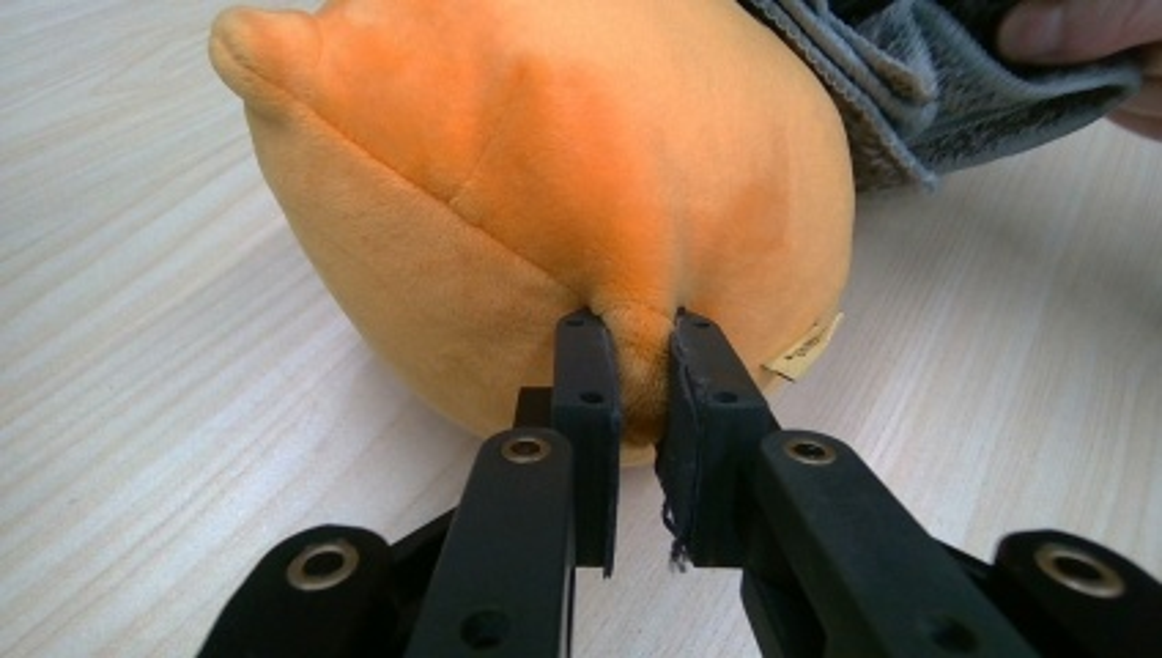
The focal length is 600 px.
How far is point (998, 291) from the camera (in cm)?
22.1
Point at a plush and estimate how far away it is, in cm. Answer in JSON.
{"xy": [549, 193], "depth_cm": 10.4}
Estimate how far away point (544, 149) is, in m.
0.103
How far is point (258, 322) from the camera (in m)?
0.176
